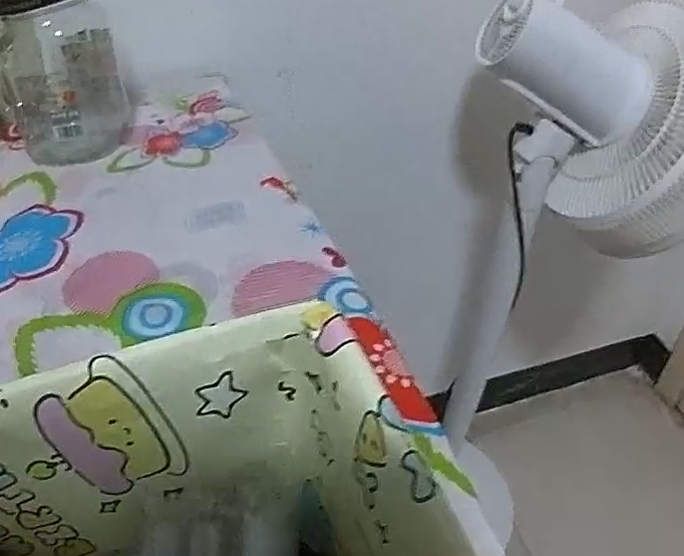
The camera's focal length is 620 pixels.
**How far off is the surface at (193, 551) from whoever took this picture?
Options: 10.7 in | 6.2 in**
6.2 in

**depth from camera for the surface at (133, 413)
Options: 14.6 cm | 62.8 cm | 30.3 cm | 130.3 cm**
14.6 cm

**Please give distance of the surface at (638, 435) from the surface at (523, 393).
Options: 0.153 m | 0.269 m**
0.269 m

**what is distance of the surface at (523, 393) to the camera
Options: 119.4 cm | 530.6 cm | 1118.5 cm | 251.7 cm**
119.4 cm

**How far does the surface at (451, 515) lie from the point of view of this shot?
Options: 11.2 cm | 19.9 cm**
11.2 cm

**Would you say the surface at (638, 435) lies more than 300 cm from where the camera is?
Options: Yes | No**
No

